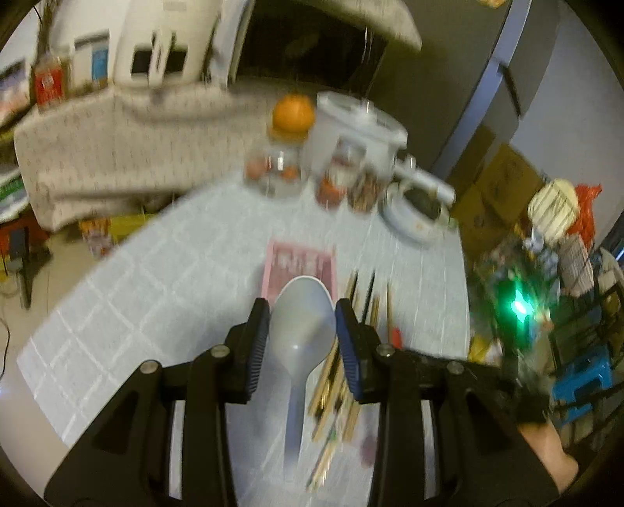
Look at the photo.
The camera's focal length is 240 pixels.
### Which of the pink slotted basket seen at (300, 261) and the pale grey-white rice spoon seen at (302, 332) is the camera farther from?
The pink slotted basket

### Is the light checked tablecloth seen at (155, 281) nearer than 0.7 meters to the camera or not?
Yes

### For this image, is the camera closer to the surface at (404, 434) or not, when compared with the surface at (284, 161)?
Yes

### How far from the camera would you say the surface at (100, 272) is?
~0.255 meters

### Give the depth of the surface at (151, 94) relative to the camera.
~0.381 meters

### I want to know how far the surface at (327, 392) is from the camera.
~0.255 meters

